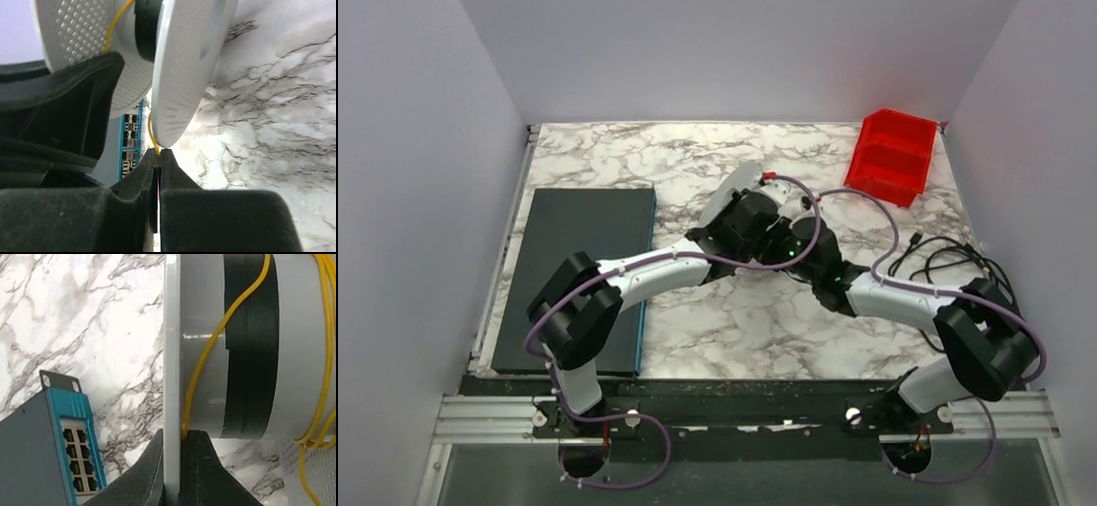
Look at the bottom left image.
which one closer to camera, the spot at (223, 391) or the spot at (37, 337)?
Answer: The spot at (223, 391)
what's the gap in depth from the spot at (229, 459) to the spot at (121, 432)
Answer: 0.066 m
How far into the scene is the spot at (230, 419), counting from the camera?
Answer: 0.156 m
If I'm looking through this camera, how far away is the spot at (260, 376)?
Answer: 0.145 m
